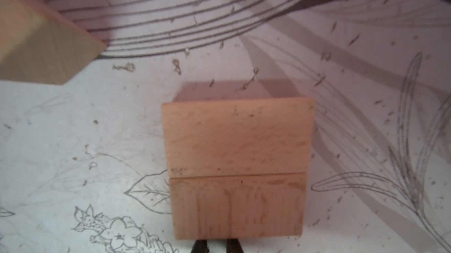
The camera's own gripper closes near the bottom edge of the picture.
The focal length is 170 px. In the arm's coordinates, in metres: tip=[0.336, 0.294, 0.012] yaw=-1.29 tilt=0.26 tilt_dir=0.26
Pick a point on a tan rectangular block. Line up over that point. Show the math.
Tan rectangular block: pixel (233, 207)
Spot straight below the gripper: (218, 240)
Gap right in the image: about 0.006 m
Gap up in the image: about 0.028 m
Image right, in the arm's axes = (cos(yaw), sin(yaw)) = (cos(-1.29), sin(-1.29)) = (0.277, -0.961)
Image up, in the arm's axes = (-sin(yaw), cos(yaw)) = (0.961, 0.277)
Move = gap right * image right + gap up * image up = 0.006 * (0.277, -0.961) + 0.028 * (0.961, 0.277) = (0.029, 0.002) m
New position = tip + move = (0.336, 0.294) + (0.029, 0.002) = (0.365, 0.296) m
Distance to move = sqrt(0.029^2 + 0.002^2) = 0.029 m
Lined up before the move (within 0.02 m)? 0.029 >= 0.02, so no
